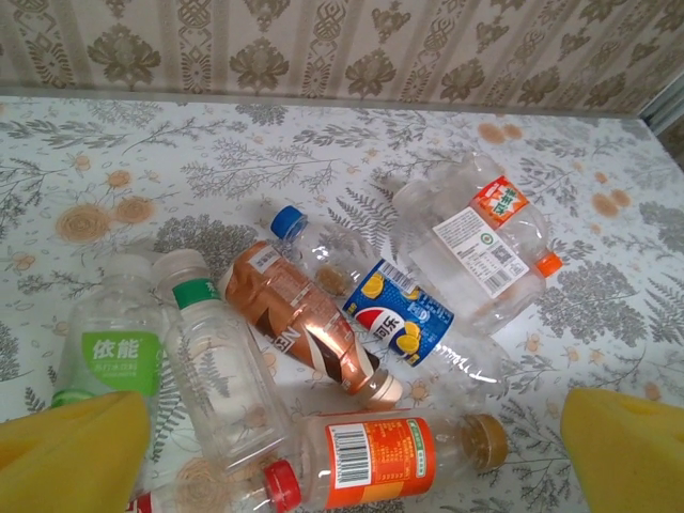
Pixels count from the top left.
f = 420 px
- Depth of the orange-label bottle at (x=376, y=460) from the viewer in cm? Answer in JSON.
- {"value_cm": 26.5}
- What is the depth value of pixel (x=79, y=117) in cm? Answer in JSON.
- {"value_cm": 41.0}
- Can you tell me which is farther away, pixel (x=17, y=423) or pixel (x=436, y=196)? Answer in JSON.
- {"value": "pixel (x=436, y=196)"}
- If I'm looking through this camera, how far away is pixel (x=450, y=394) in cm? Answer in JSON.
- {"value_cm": 36.6}
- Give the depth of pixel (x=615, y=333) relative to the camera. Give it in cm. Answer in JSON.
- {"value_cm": 45.1}
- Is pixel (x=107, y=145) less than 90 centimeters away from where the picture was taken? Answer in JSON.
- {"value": true}
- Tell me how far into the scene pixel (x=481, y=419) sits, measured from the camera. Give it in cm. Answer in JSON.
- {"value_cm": 32.1}
